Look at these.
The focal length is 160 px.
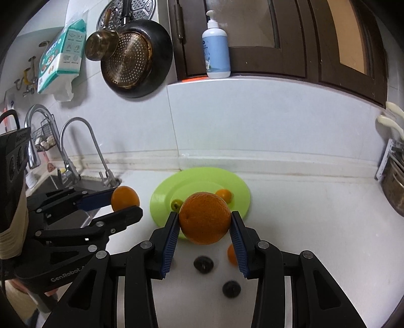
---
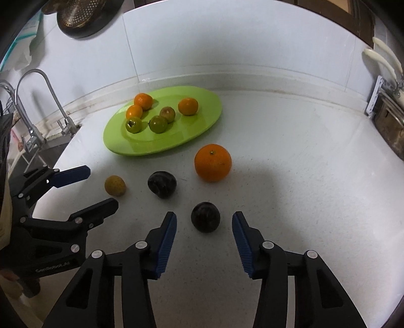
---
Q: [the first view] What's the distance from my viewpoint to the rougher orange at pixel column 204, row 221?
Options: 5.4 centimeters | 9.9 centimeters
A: 9.9 centimeters
